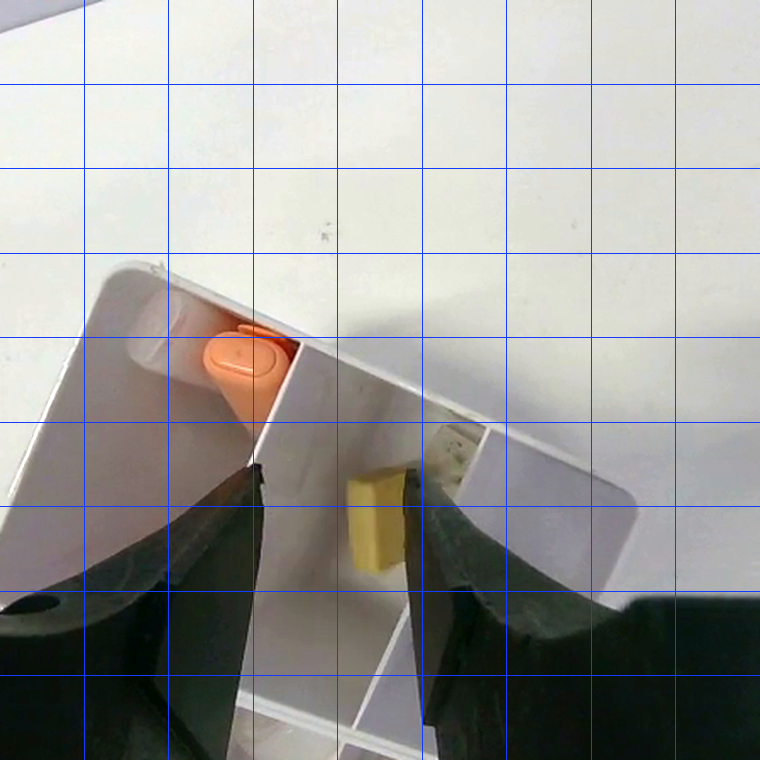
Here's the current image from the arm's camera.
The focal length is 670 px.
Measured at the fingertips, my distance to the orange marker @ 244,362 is four centimetres.
